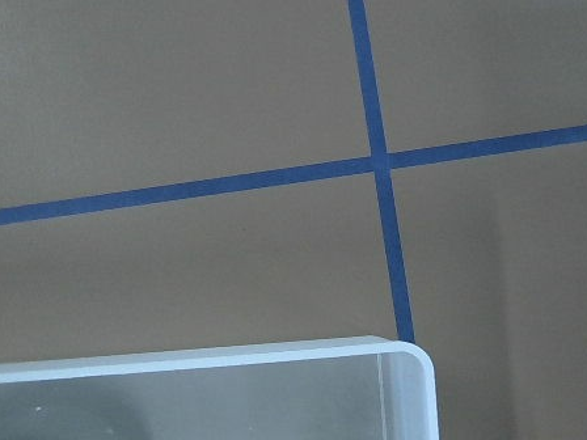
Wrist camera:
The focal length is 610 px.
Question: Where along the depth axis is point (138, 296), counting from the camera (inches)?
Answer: Its depth is about 15.0 in.

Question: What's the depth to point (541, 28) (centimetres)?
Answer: It's 37.7 cm away.

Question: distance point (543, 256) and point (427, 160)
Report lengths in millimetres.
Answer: ~93 mm

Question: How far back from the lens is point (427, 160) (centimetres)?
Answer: Roughly 37.6 cm from the viewpoint.

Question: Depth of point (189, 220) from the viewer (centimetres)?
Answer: Close to 38.3 cm.

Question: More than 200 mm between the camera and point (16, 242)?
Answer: Yes

